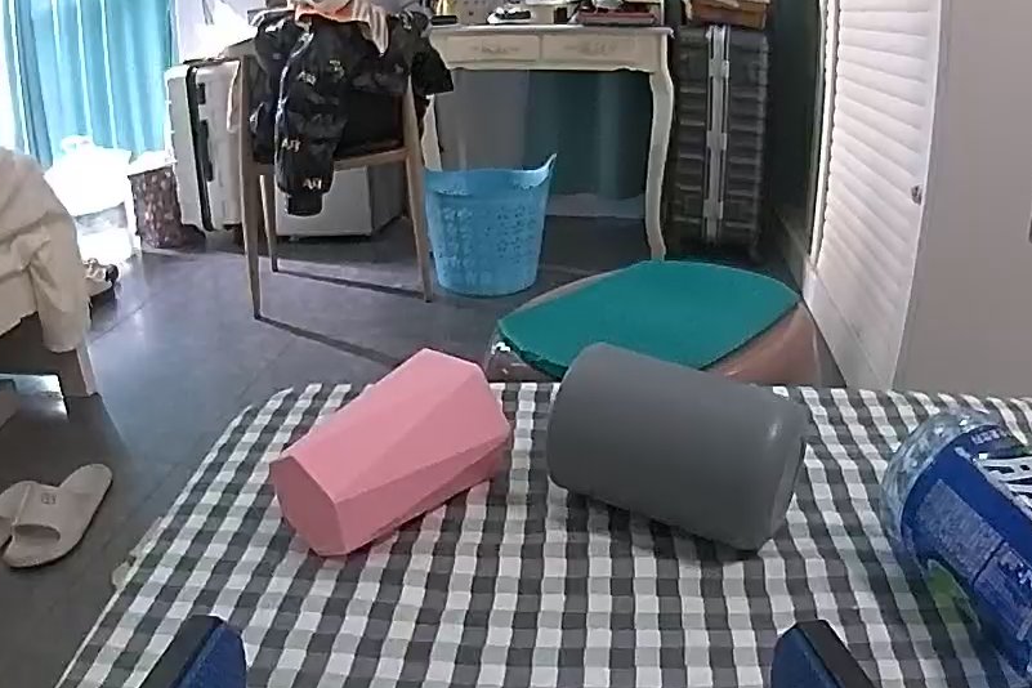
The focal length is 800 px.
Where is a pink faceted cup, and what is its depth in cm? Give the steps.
Pixel: (392, 472)
Edges: (284, 514), (494, 392)
Size in pixels = sqrt((494 - 284)^2 + (514 - 392)^2) = 243 px
Actual size ≈ 10.9 cm
Depth = focal length * actual size / size in pixels = 800 * 10.9 / 243 = 35.9 cm
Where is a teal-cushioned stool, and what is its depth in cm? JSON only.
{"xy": [653, 311], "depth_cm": 70.8}
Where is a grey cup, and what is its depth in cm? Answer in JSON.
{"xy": [675, 461], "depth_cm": 32.5}
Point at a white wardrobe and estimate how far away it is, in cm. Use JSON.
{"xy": [898, 53], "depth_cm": 119.7}
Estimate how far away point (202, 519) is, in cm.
36.0
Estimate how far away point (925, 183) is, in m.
1.076
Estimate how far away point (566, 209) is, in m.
2.672
